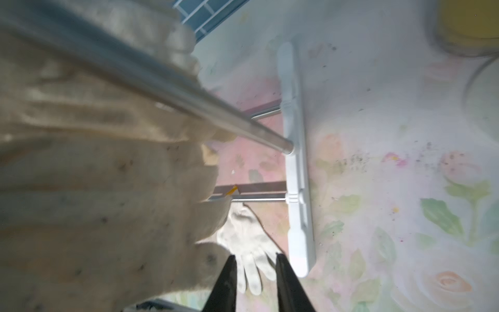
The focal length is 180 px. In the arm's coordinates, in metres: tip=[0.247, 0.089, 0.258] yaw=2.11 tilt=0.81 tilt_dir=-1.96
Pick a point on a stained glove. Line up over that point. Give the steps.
Stained glove: at (241, 235)
Where the gripper would land: (329, 214)
Error right in the image: about -0.178 m
Error up in the image: about -0.054 m
Image right, in the arm's axes = (cos(yaw), sin(yaw)) = (cos(2.11), sin(2.11)) = (-0.513, 0.858)
Image up, in the arm's axes = (-sin(yaw), cos(yaw)) = (-0.858, -0.513)
Move = error right * image right + error up * image up = -0.178 * (-0.513, 0.858) + (-0.054) * (-0.858, -0.513) = (0.138, -0.125) m
New position = tip + move = (0.247, 0.089) + (0.138, -0.125) = (0.385, -0.036) m
Length of the move = sqrt(0.138^2 + (-0.125)^2) = 0.186 m
Already lined up (within 0.02 m)? 0.186 >= 0.02, so no
